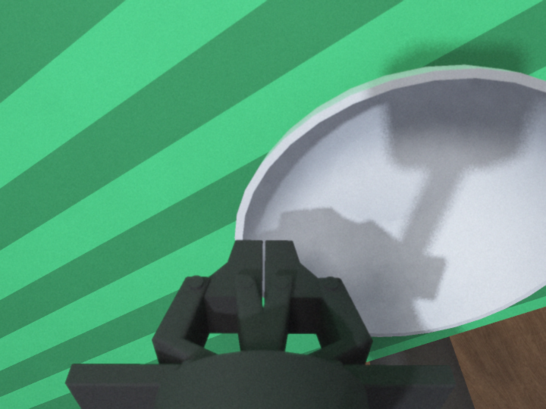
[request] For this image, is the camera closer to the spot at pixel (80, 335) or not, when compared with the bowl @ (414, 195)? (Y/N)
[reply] N
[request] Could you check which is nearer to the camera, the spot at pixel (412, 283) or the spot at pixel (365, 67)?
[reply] spot at pixel (365, 67)
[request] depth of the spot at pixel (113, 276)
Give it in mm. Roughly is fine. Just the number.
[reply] 252
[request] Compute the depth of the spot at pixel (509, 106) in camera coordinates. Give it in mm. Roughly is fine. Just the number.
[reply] 160
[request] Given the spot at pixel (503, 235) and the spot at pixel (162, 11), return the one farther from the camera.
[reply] spot at pixel (503, 235)
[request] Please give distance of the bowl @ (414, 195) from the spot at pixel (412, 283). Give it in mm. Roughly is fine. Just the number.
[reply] 48
